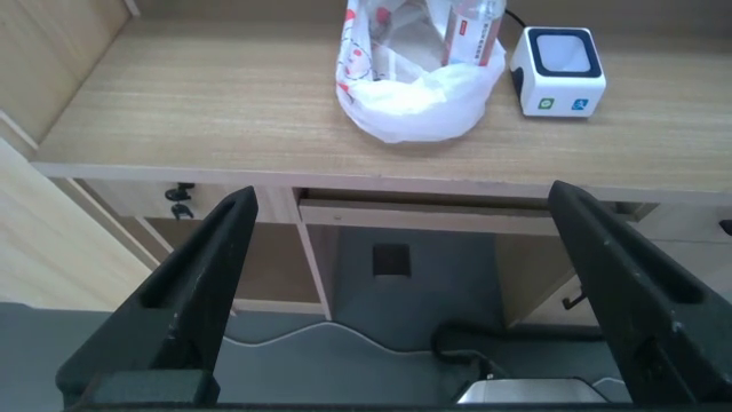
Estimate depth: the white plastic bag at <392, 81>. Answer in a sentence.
Measured from the camera, the white plastic bag at <392, 81> is 44.1 centimetres away.
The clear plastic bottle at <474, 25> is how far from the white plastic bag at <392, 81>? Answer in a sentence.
Measured point to point, the white plastic bag at <392, 81> and the clear plastic bottle at <474, 25> are 10.4 centimetres apart.
